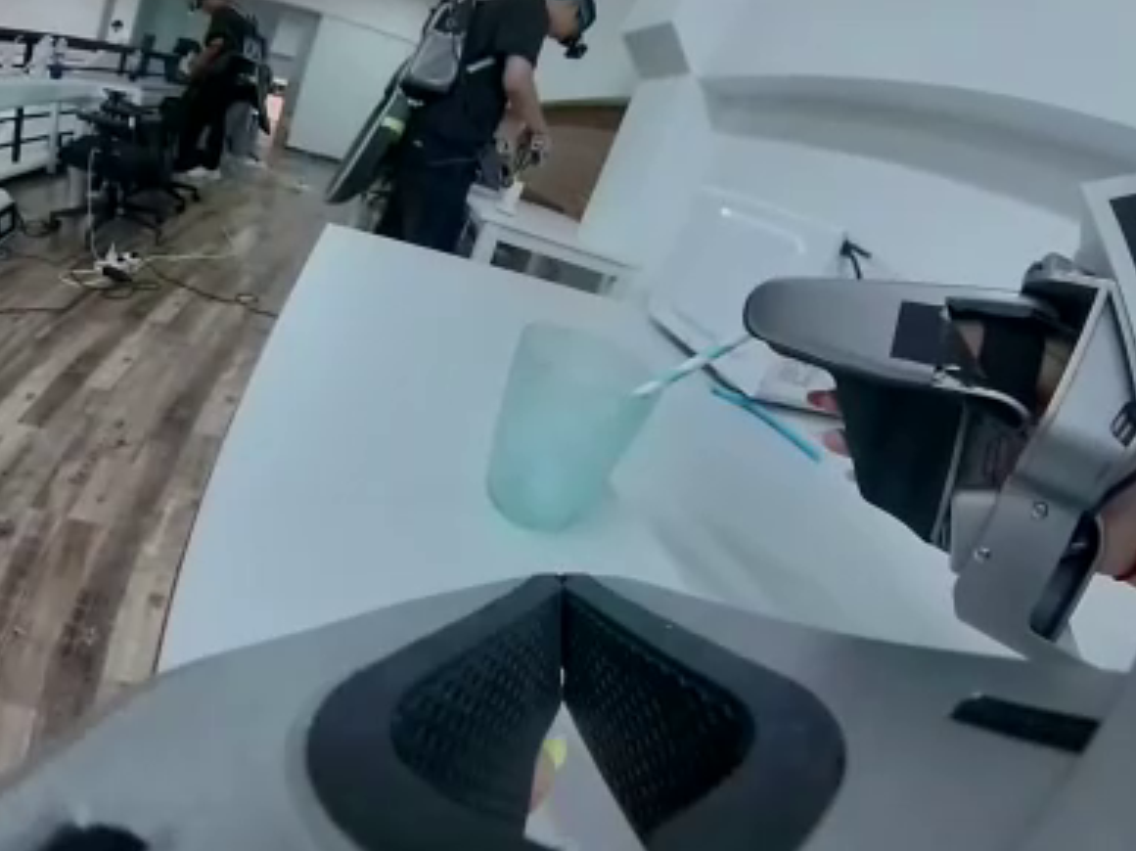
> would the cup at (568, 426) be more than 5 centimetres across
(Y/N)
Y
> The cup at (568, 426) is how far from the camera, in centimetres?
Looks like 20.2 centimetres.
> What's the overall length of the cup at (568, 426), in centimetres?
11.0 centimetres or so.
